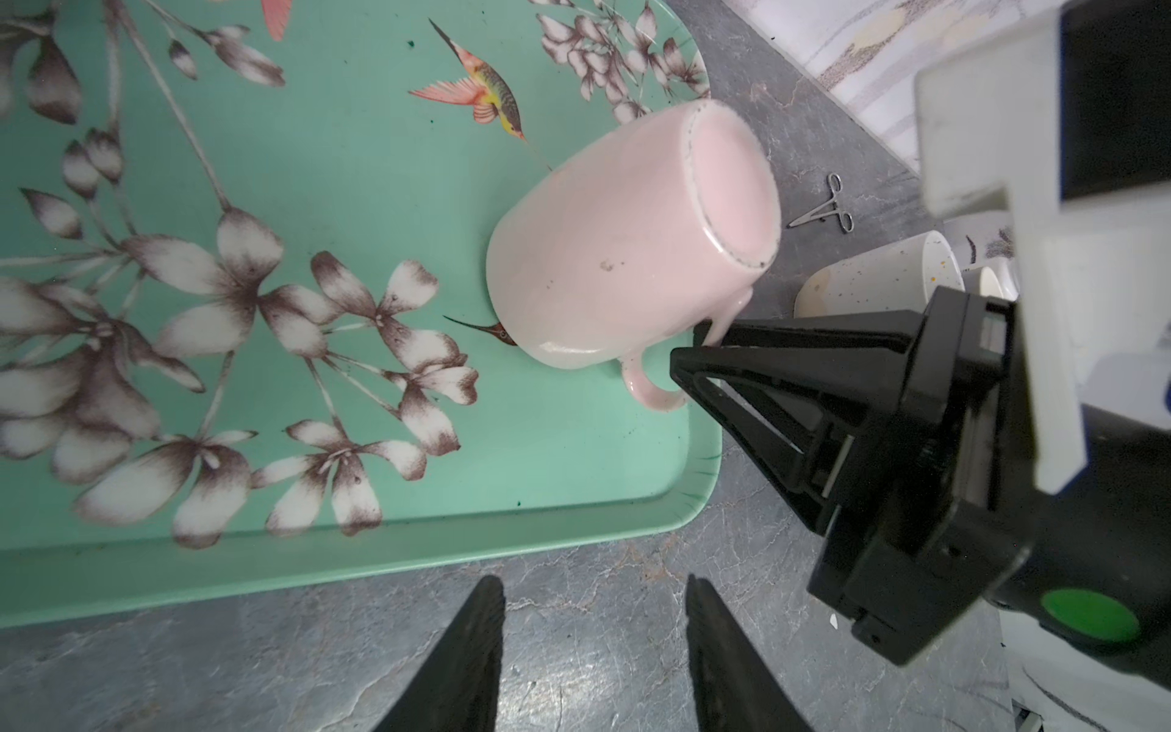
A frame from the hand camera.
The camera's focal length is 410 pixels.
[INFO] gripper opening for the mug located at (636, 247): 9 centimeters
